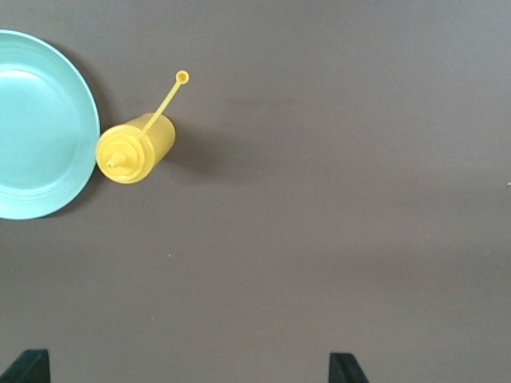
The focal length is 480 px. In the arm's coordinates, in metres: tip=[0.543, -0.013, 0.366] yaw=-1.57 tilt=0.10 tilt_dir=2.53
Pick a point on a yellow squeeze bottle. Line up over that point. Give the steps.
Yellow squeeze bottle: at (132, 147)
Going straight down, the gripper lands at: (231, 177)
Offset right in the picture ≈ -0.071 m
Offset up in the picture ≈ 0.051 m
Picture right, in the arm's axes = (cos(yaw), sin(yaw)) = (cos(-1.57), sin(-1.57)) = (0.001, -1.000)
Picture up, in the arm's axes = (-sin(yaw), cos(yaw)) = (1.000, 0.001)
Move = offset right · picture right + offset up · picture up = -0.071 · (0.001, -1.000) + 0.051 · (1.000, 0.001) = (0.051, 0.071) m
Goal = tip + move = (0.543, -0.013) + (0.051, 0.071) = (0.594, 0.058) m
Length of the move = √(0.051² + 0.071²) = 0.087 m
Lined up to begin with (within 0.02 m)? 0.087 ≥ 0.02, so no
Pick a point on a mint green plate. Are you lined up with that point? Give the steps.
Mint green plate: at (6, 116)
Going straight down, the gripper lands at: (231, 177)
Offset right in the picture ≈ -0.244 m
Offset up in the picture ≈ 0.070 m
Picture right, in the arm's axes = (cos(yaw), sin(yaw)) = (cos(-1.57), sin(-1.57)) = (0.001, -1.000)
Picture up, in the arm's axes = (-sin(yaw), cos(yaw)) = (1.000, 0.001)
Move = offset right · picture right + offset up · picture up = -0.244 · (0.001, -1.000) + 0.070 · (1.000, 0.001) = (0.070, 0.244) m
Goal = tip + move = (0.543, -0.013) + (0.070, 0.244) = (0.613, 0.231) m
Length of the move = √(0.070² + 0.244²) = 0.254 m
Lined up (within 0.02 m)? 0.254 ≥ 0.02, so no
